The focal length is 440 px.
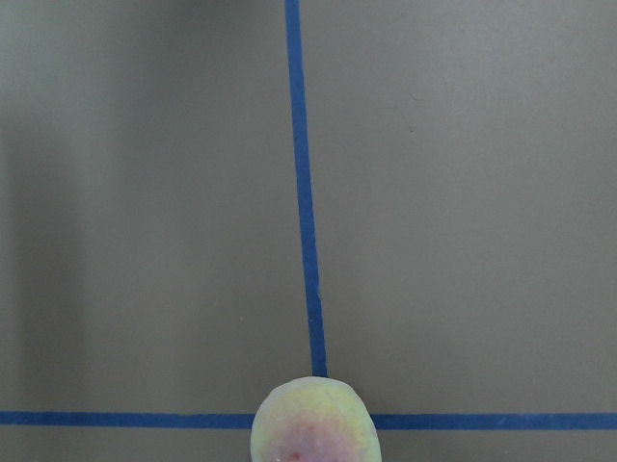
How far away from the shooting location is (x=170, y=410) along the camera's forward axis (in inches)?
12.16

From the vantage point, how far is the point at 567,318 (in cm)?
26.8

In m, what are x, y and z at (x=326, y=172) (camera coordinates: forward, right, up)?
(0.300, 0.012, 0.038)

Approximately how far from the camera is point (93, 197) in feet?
1.083

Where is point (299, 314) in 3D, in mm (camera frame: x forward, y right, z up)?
(297, -6, -57)

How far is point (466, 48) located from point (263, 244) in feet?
0.610

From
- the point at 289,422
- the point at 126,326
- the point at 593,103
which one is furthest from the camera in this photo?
the point at 126,326

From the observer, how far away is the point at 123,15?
33.5 centimetres

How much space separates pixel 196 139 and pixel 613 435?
0.325 metres

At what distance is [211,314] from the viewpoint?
0.308 m

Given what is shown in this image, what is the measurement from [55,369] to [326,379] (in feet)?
0.676

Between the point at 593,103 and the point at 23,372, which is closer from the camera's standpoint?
the point at 593,103

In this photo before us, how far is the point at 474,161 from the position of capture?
28.4 cm

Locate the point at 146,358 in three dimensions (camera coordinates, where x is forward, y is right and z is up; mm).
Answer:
(315, -115, -92)

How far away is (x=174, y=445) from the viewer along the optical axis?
1.006ft

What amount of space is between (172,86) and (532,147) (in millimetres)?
250

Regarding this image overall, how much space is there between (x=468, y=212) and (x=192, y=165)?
7.52 inches

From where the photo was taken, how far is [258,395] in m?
0.299

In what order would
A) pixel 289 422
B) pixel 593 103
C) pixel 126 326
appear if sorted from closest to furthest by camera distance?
pixel 289 422, pixel 593 103, pixel 126 326

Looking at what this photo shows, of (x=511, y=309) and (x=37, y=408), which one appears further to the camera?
(x=37, y=408)

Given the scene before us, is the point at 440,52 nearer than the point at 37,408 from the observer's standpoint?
Yes

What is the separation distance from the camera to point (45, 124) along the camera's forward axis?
0.341m

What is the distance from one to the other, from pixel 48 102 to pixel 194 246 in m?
0.165
